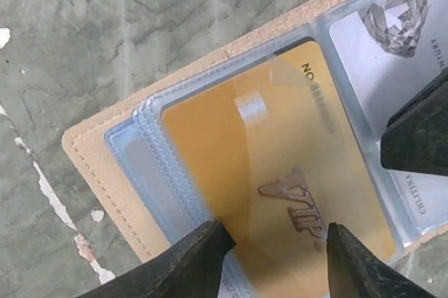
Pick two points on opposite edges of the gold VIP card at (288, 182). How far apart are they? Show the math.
Real span ≈ 5.7 cm
Edge pixels: (217, 217), (358, 149)
Apparent span = √((358 − 217)² + (217 − 149)²) = 157 px
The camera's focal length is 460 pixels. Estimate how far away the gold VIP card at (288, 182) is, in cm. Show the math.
Depth = focal length × real span / apparent span = 460 × 5.7 / 157 = 16.7 cm
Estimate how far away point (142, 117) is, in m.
0.148
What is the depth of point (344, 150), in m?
0.167
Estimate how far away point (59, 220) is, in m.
0.148
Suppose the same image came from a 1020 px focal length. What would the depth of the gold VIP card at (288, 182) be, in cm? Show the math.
Depth = focal length × real span / apparent span = 1020 × 5.7 / 157 = 37.0 cm
